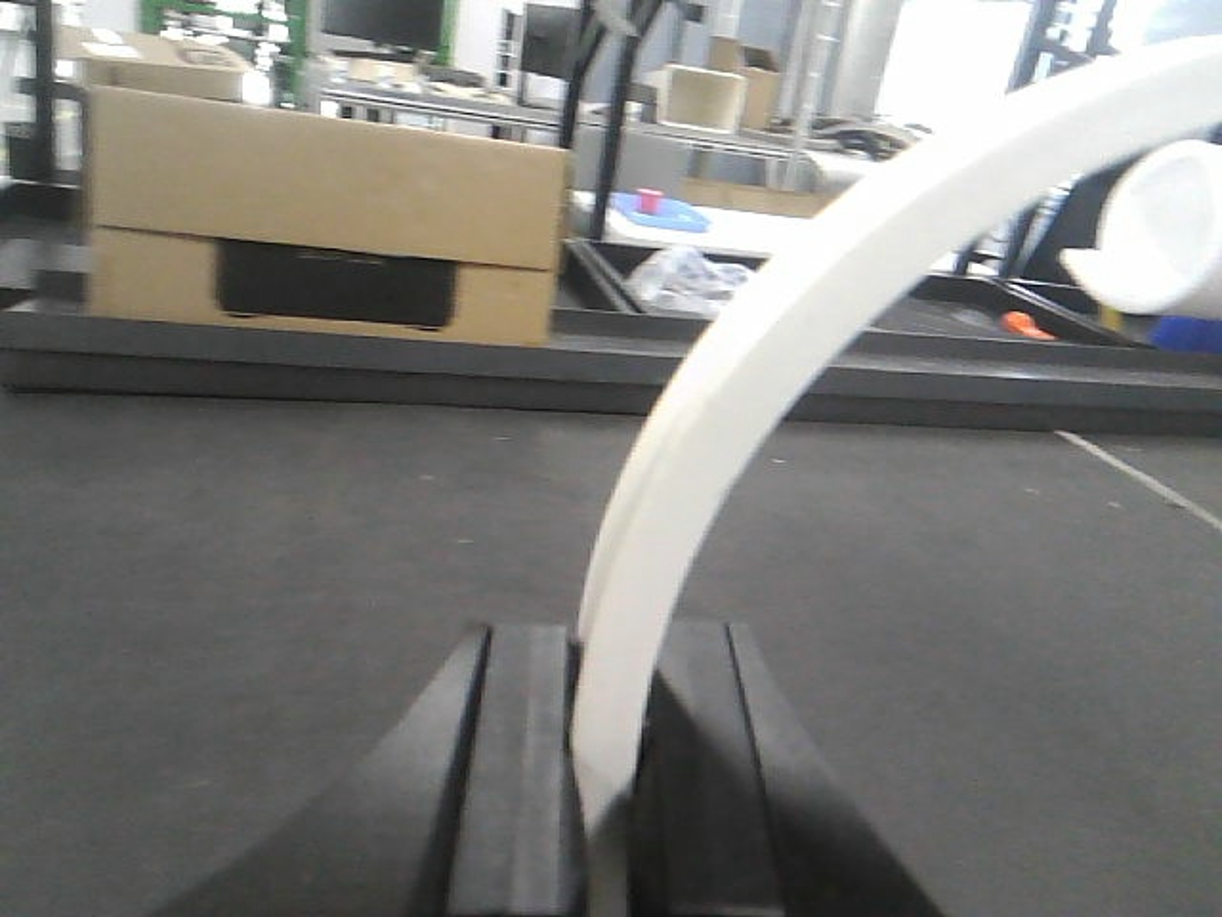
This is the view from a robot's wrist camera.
depth at the cardboard box near (235,214): 35.8 in
the cardboard box near (235,214) physical width: 8.2 in
the cardboard box near (235,214) estimated length: 17.6 in
